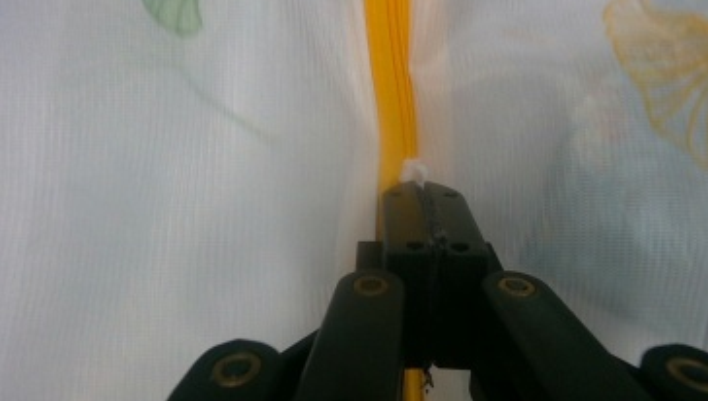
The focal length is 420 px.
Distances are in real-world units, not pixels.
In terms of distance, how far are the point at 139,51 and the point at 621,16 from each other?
0.15m

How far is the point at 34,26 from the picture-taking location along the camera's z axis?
0.379 ft

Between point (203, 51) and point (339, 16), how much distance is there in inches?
1.64

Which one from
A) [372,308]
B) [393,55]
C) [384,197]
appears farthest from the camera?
[393,55]

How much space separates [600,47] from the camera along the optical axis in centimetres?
13.2

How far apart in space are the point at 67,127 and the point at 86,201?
2.1 cm

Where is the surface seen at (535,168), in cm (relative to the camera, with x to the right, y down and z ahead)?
(6.1, -1.1, 13.8)

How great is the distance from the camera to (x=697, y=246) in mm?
126

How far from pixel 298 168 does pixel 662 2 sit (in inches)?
5.13

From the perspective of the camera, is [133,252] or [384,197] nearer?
[384,197]

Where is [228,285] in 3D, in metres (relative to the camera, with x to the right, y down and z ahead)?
(-0.037, 0.025, 0.128)

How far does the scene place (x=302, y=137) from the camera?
122 millimetres

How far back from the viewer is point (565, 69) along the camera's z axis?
0.14 meters

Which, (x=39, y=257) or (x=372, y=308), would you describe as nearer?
(x=372, y=308)

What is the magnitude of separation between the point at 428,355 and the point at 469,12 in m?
0.11

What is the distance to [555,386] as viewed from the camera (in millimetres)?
50

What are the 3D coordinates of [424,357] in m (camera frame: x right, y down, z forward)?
(0.014, 0.030, 0.080)

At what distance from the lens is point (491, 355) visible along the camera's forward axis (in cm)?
6.9

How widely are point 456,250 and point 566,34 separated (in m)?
0.10

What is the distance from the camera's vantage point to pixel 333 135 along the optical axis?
121mm

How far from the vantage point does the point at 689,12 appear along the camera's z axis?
0.13m

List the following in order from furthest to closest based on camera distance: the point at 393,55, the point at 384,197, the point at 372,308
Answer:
the point at 393,55 > the point at 384,197 > the point at 372,308

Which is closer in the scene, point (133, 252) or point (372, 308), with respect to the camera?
point (372, 308)
